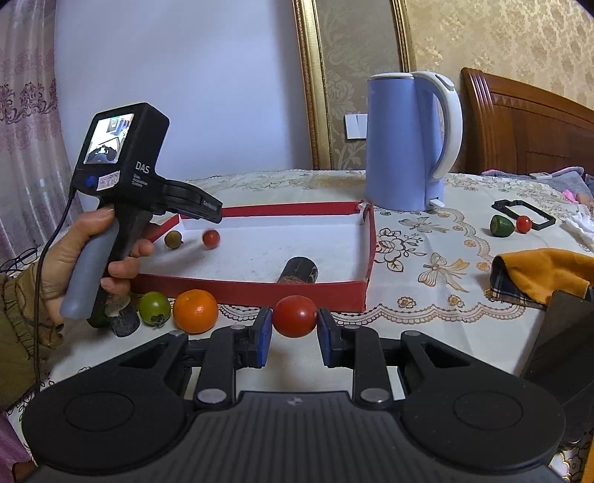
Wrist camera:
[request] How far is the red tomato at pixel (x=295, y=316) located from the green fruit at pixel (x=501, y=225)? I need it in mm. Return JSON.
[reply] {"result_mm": 349}
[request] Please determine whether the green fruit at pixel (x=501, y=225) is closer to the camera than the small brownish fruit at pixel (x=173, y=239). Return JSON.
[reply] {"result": true}
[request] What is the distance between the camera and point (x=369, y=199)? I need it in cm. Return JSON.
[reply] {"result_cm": 48.4}
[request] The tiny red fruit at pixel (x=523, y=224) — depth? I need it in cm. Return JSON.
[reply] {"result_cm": 31.3}
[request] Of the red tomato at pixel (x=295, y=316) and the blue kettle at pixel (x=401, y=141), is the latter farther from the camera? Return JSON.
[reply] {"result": true}
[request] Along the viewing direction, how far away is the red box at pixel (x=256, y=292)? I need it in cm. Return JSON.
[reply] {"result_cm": 25.1}
